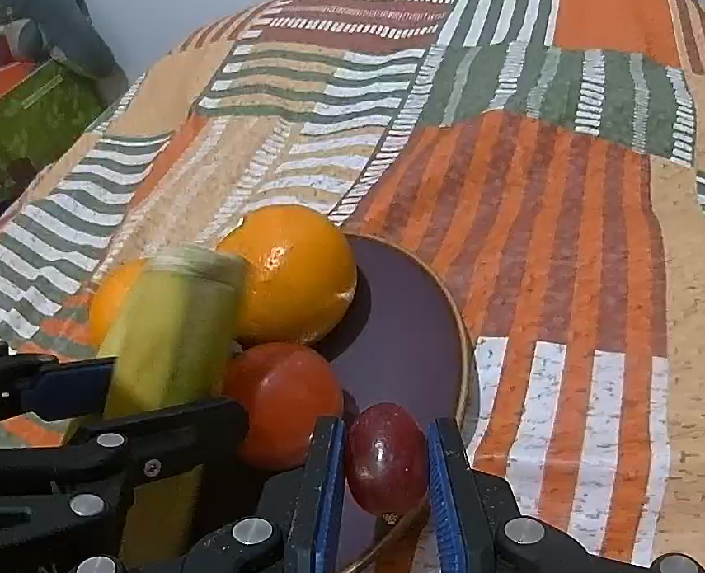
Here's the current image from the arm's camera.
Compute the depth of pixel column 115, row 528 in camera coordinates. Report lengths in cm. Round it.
8 centimeters

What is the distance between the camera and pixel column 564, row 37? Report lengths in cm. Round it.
37 centimeters

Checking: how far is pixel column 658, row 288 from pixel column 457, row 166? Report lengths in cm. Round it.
14 centimeters

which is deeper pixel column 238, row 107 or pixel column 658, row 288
pixel column 238, row 107

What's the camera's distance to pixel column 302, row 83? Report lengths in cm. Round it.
42 centimeters

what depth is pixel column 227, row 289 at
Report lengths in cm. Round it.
14 centimeters

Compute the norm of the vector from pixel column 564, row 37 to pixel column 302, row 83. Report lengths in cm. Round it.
23 centimeters

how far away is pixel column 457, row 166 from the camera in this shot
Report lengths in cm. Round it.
29 centimeters

